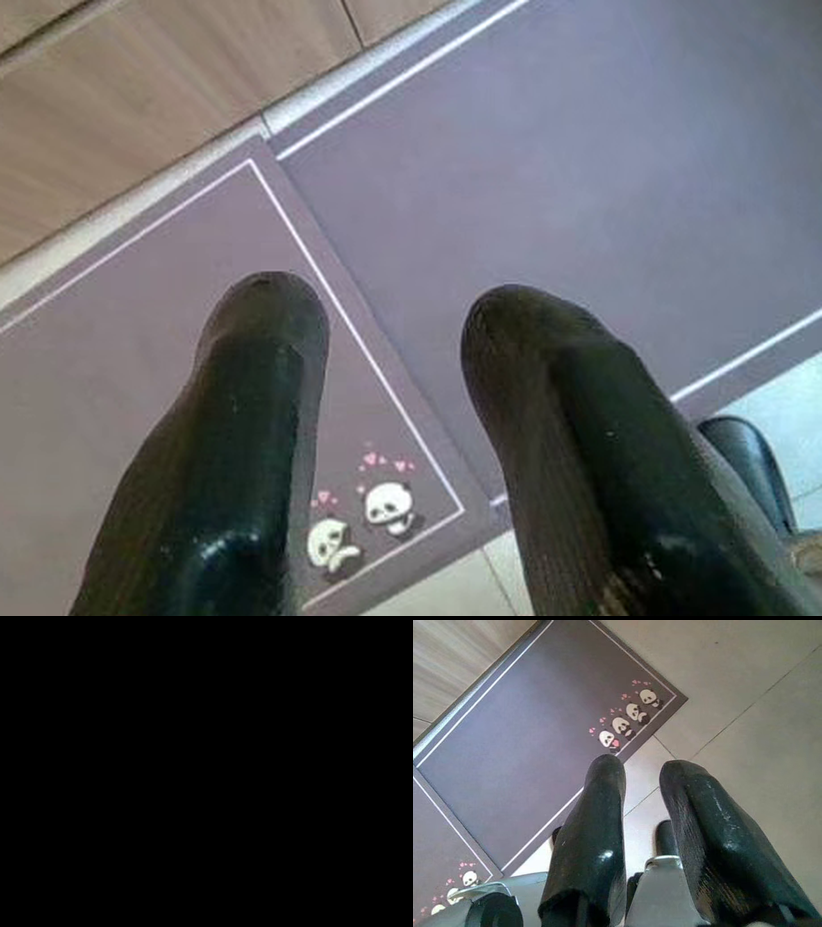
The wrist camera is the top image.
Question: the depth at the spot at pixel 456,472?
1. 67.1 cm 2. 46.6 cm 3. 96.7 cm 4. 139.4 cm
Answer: 1

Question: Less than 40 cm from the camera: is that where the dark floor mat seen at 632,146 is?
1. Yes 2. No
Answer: 2

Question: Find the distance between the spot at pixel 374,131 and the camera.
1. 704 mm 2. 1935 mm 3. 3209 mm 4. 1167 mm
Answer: 1

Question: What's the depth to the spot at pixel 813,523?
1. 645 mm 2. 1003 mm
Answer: 1

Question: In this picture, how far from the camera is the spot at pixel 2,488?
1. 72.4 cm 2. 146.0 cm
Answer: 1

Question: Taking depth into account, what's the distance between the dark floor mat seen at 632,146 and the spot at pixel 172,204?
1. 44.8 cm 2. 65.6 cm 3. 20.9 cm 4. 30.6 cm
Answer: 1

